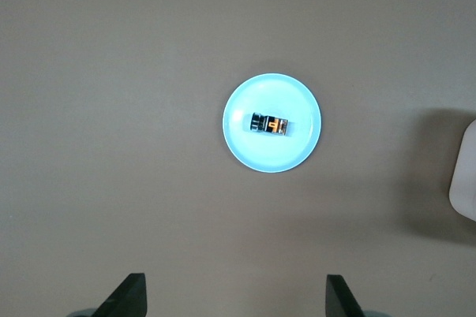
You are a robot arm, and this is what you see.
Say how the jaws should travel, in their own frame, to arrive at the switch at <269, 124>. [centimeters] No need to be exact. Answer in a sentence.
=> In the tool frame, the switch at <269, 124> is offset from the fingertips by 4 centimetres right, 12 centimetres up and 41 centimetres forward.
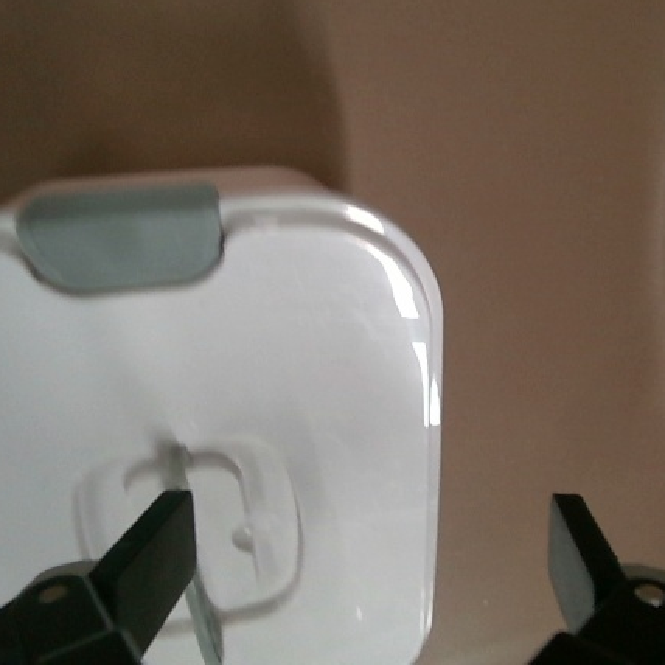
Say how the jaws should travel, in their own frame, to arrive at the grey latch at <126, 235>. [centimeters] No need to be exact. Answer in a sentence.
=> In the tool frame, the grey latch at <126, 235> is offset from the fingertips by 9 centimetres left, 8 centimetres up and 5 centimetres forward.
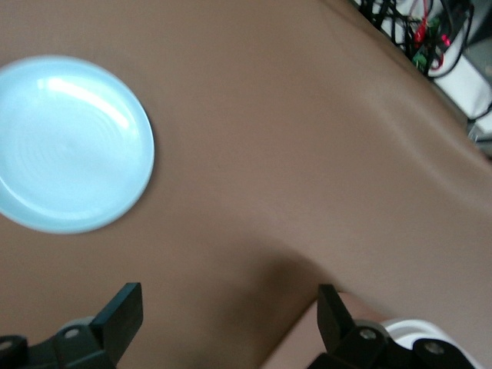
Say how the jaws should travel, in their own frame, to arrive at the blue plate at <69, 142>. [centimeters] No need to be exact. Answer in a sentence.
=> In the tool frame, the blue plate at <69, 142> is offset from the fingertips by 19 centimetres left, 10 centimetres up and 18 centimetres forward.
